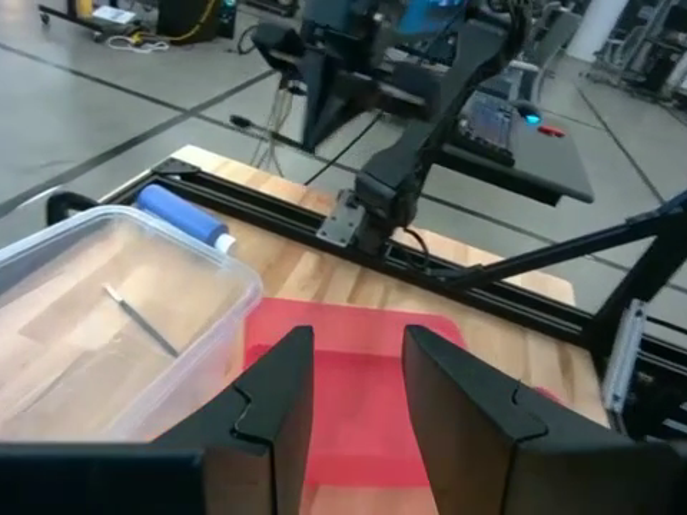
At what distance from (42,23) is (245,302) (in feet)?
15.301

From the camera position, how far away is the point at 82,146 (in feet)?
8.015

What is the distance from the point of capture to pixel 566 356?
2.216ft

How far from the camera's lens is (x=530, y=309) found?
718 mm

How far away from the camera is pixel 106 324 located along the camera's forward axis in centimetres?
50.1

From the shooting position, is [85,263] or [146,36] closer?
[85,263]

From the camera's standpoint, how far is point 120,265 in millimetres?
577

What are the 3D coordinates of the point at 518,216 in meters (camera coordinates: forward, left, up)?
(3.071, -1.133, 0.264)

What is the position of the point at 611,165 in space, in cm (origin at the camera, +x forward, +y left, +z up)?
(436.4, -245.4, 84.5)

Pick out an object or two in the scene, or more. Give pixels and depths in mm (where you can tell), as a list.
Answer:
- pink bin (358, 364): 557 mm
- blue bottle (183, 222)

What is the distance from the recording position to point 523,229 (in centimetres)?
293.8

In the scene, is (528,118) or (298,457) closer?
(298,457)

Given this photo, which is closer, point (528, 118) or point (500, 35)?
point (500, 35)

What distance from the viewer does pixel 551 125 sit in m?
1.433

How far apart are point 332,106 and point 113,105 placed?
3.028 metres

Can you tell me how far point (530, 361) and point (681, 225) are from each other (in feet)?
0.818

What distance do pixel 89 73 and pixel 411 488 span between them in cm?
370.7

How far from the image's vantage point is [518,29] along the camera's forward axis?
61.8 centimetres
